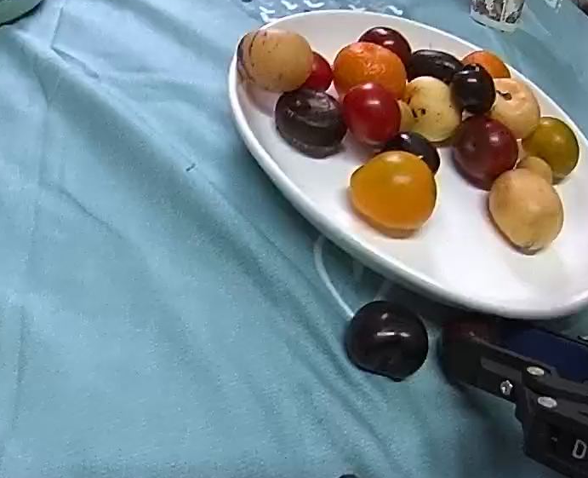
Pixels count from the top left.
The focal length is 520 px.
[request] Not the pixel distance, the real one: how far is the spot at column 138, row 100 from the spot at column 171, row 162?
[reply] 6.8 cm.
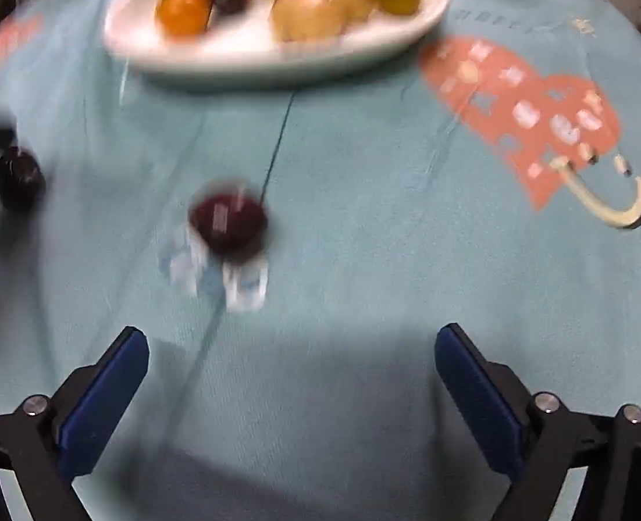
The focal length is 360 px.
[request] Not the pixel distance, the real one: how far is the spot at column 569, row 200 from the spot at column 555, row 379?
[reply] 9.0 cm.
